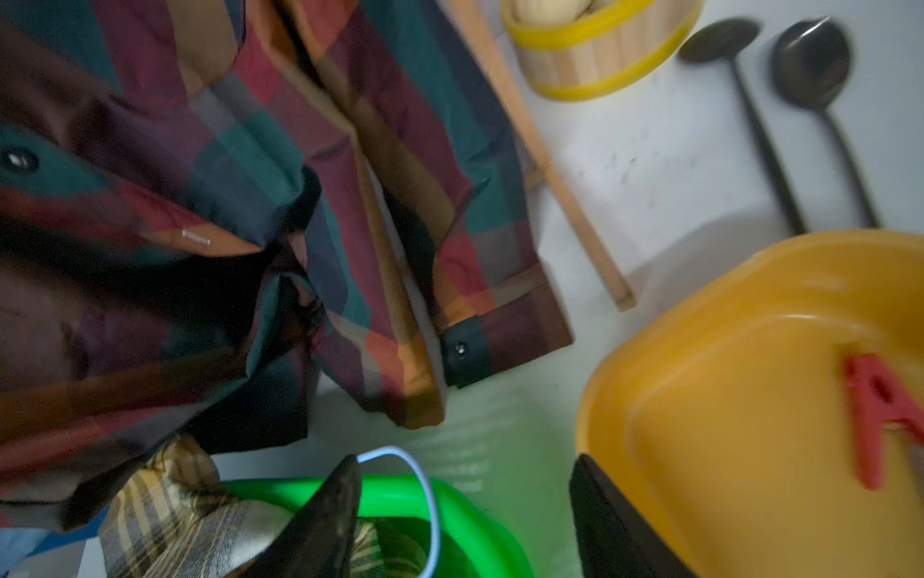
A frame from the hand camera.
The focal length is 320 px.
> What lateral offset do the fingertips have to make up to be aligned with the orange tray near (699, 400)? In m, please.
0.133 right
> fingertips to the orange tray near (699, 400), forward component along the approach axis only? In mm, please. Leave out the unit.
77
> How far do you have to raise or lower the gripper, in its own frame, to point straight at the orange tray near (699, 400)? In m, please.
0.050 down
